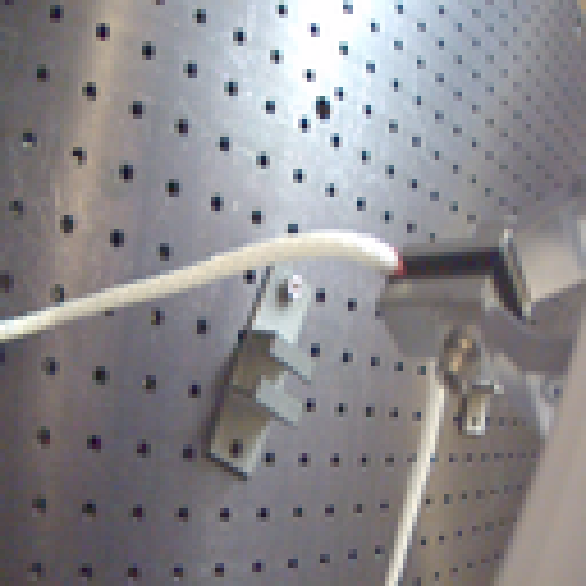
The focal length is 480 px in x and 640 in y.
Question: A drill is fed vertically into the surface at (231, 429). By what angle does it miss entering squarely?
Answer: about 0°

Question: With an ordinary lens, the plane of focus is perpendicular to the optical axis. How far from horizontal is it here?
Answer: about 35°

